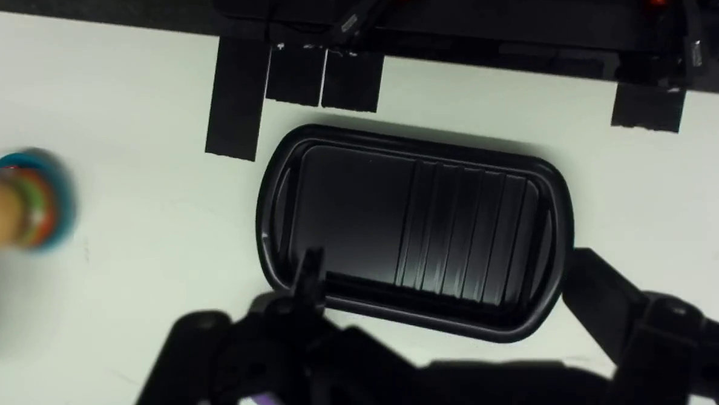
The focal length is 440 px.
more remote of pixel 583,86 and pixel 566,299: pixel 583,86
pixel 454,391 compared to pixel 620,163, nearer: pixel 454,391
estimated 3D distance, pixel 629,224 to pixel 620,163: 5 centimetres
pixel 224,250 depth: 42 centimetres
